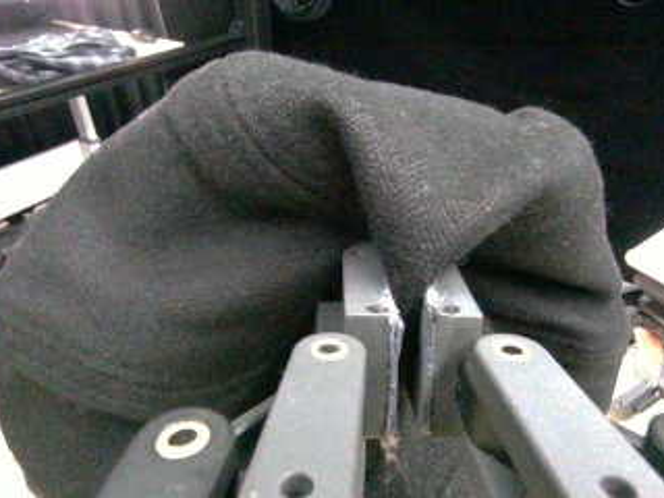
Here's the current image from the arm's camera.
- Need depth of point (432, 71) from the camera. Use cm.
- Roughly 132.7 cm
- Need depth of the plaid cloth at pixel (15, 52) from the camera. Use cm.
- Roughly 97.8 cm
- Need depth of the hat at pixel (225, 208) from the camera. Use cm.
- Roughly 11.2 cm
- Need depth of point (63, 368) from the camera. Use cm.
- Roughly 11.0 cm
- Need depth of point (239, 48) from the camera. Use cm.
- Roughly 138.4 cm
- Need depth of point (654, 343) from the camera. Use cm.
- Roughly 38.1 cm
